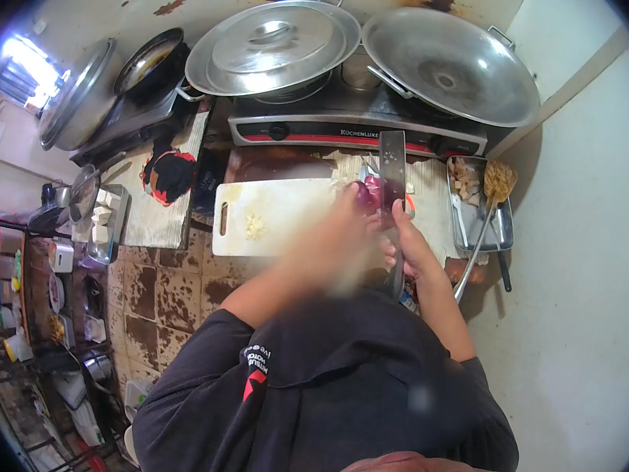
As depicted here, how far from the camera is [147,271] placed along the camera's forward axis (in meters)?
1.508

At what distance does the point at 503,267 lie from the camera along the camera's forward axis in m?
0.451

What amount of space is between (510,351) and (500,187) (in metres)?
0.485

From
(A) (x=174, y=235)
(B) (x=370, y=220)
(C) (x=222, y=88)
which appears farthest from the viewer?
(A) (x=174, y=235)

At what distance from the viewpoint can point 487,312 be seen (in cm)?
67.1

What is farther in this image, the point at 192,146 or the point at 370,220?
the point at 192,146

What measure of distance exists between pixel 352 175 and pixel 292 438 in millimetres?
573

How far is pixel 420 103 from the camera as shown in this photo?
0.523m

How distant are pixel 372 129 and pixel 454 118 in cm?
23.3

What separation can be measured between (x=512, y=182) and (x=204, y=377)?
775mm

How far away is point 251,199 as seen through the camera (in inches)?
24.55

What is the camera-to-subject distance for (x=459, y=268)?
542mm

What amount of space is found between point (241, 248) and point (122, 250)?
173.3cm

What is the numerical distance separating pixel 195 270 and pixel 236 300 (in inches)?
49.23

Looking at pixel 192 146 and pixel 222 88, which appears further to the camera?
pixel 192 146

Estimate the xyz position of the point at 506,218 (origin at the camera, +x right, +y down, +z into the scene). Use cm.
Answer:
(53.6, -5.6, 52.1)

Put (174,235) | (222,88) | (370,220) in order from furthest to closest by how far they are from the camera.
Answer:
(174,235), (222,88), (370,220)

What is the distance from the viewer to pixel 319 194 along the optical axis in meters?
0.602

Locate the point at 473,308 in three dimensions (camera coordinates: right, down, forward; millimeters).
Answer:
(607, 273, 755)

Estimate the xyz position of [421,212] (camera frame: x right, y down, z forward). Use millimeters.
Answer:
(273, -62, 579)

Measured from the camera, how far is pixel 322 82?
56.2 cm

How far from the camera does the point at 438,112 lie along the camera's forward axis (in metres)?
0.517
